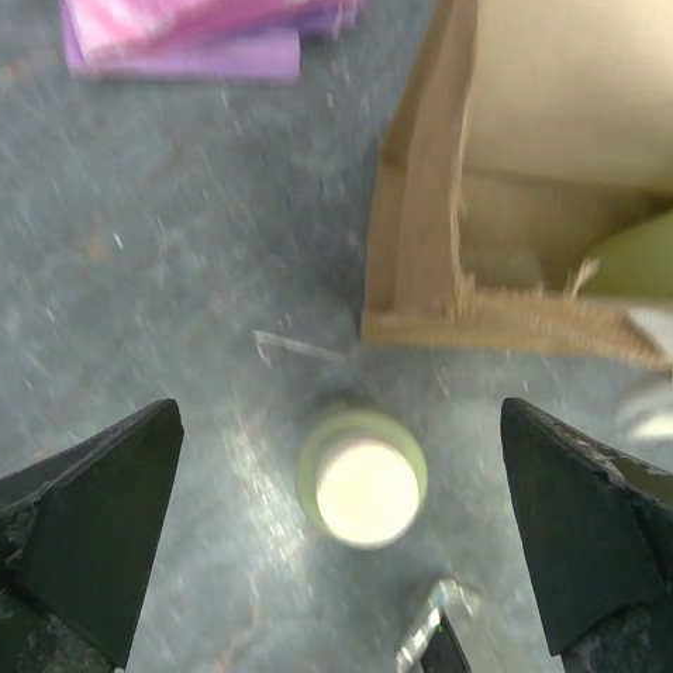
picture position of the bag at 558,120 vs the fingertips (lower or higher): Higher
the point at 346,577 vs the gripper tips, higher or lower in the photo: Lower
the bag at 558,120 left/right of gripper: Right
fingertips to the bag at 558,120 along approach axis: 20.2 centimetres
